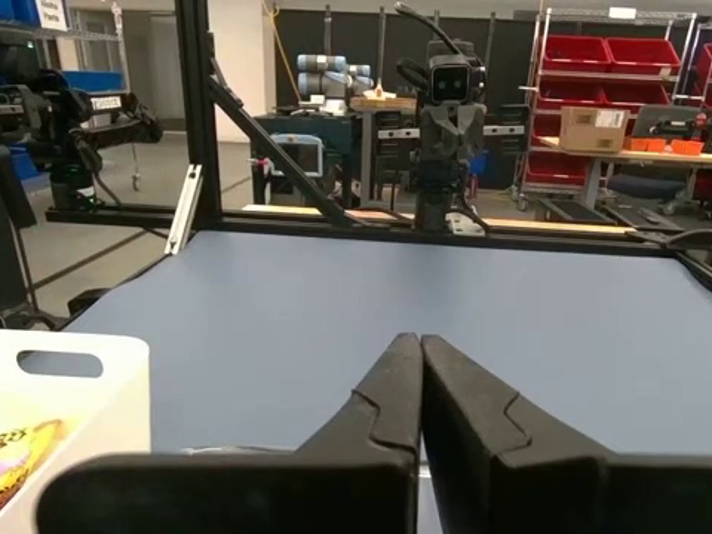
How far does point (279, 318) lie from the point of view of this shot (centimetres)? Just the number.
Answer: 50.8
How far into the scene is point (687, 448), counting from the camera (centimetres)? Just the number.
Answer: 33.2
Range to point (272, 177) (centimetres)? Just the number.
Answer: 292.1
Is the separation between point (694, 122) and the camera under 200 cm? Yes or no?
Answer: No
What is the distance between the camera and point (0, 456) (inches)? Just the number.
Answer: 10.8
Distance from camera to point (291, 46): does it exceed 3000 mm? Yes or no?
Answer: Yes
